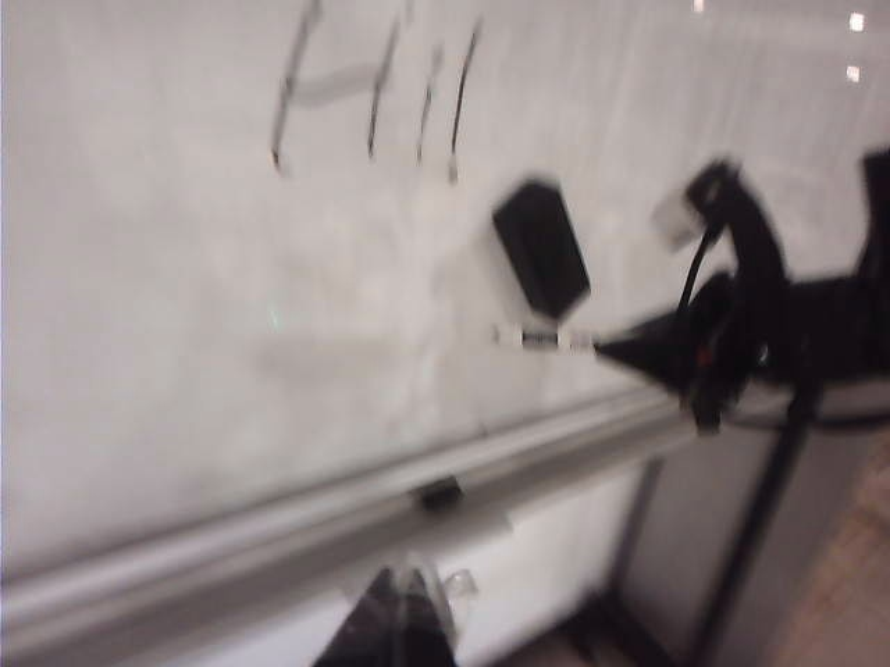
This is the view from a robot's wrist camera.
Okay so which is closer to the fingers, the board at pixel [167, 277] or the tray at pixel [278, 534]? Reply in plain English.

Measured against the board at pixel [167, 277] and the tray at pixel [278, 534], the gripper tips sit closer to the board.

